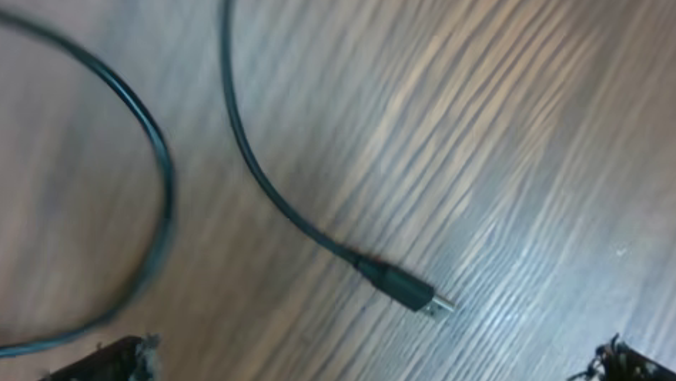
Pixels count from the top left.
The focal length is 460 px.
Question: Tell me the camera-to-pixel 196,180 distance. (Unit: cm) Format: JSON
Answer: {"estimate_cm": 19.8}

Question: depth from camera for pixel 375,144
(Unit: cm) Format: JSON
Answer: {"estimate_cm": 20.6}

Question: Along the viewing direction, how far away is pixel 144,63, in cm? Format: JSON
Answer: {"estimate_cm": 19.2}

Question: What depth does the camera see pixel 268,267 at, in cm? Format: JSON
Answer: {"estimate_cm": 20.5}

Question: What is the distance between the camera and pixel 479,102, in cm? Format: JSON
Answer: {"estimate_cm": 21.0}

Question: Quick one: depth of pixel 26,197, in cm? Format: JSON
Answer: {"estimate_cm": 19.2}

